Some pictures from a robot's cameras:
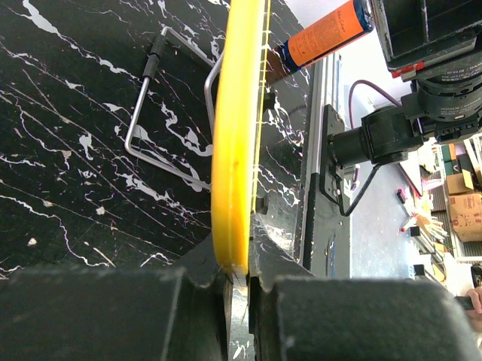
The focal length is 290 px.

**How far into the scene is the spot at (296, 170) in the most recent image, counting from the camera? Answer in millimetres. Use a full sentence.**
Along the camera's viewing axis, the spot at (296, 170) in the most recent image is 454 mm out.

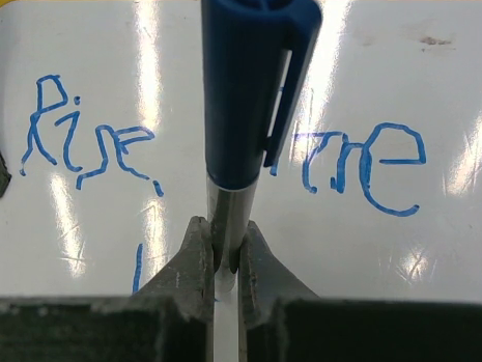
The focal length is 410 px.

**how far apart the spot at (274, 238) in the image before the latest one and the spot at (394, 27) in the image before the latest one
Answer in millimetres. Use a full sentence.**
The spot at (274, 238) in the image before the latest one and the spot at (394, 27) in the image before the latest one are 168 mm apart.

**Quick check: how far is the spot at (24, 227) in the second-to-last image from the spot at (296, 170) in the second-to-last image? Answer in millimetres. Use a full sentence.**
The spot at (296, 170) in the second-to-last image lies at a distance from the spot at (24, 227) in the second-to-last image of about 352 mm.

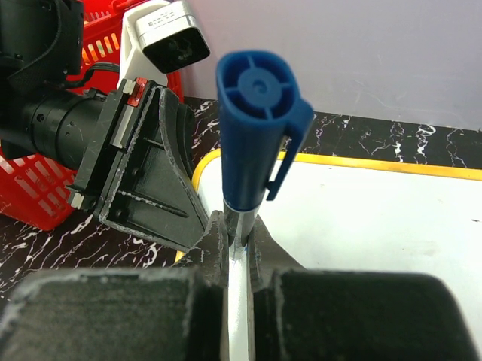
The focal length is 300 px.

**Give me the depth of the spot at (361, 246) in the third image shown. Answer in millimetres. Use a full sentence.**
The camera is separated from the spot at (361, 246) in the third image shown by 169 mm.

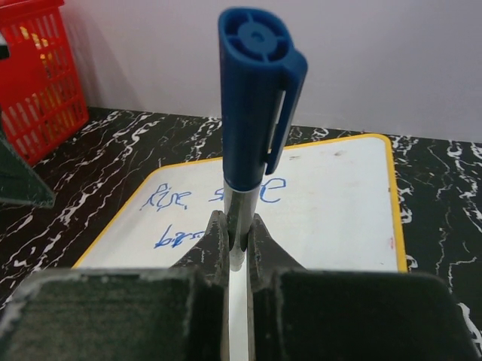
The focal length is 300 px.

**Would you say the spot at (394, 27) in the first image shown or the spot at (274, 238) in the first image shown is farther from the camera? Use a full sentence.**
Of the spot at (394, 27) in the first image shown and the spot at (274, 238) in the first image shown, the one with the larger depth is the spot at (394, 27) in the first image shown.

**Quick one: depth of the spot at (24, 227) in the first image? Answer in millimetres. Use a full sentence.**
The depth of the spot at (24, 227) in the first image is 191 mm.

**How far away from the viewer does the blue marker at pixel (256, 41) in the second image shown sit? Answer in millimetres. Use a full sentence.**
The blue marker at pixel (256, 41) in the second image shown is at a depth of 46 mm.

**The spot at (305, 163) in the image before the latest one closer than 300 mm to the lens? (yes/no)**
Yes.

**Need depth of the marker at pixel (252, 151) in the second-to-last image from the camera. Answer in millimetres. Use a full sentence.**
The camera is separated from the marker at pixel (252, 151) in the second-to-last image by 55 mm.

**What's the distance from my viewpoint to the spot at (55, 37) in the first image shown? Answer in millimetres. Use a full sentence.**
Seen from the camera, the spot at (55, 37) in the first image shown lies at a depth of 231 mm.

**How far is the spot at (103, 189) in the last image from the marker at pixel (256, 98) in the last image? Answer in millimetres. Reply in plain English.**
Straight-line distance, the spot at (103, 189) in the last image to the marker at pixel (256, 98) in the last image: 466 mm.

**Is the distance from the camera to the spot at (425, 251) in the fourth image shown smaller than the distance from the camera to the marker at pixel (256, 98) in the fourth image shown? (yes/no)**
No.

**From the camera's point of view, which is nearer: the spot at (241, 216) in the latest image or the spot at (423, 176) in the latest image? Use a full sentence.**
Measured from the camera, the closer of the spot at (241, 216) in the latest image and the spot at (423, 176) in the latest image is the spot at (241, 216) in the latest image.

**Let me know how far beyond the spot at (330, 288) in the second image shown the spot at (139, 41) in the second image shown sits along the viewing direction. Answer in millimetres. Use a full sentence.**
The camera's distance to the spot at (139, 41) in the second image shown is greater than its distance to the spot at (330, 288) in the second image shown by 35 mm.

